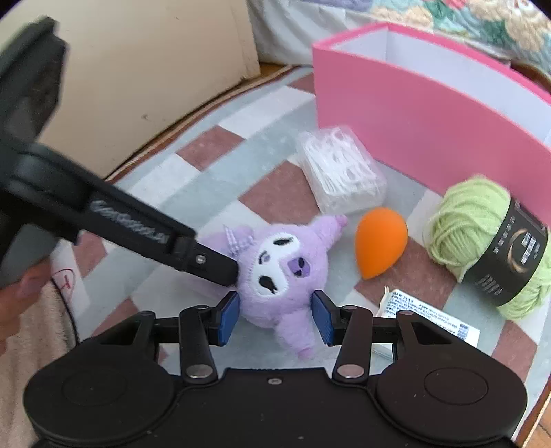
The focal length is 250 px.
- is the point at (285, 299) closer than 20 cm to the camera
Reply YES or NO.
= YES
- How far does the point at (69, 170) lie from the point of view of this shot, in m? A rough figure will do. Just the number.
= 0.07
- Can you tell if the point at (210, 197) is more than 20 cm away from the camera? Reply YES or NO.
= YES
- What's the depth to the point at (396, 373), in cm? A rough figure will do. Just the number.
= 5
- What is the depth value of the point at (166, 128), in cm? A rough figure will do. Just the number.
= 34
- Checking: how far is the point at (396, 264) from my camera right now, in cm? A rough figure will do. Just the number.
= 19
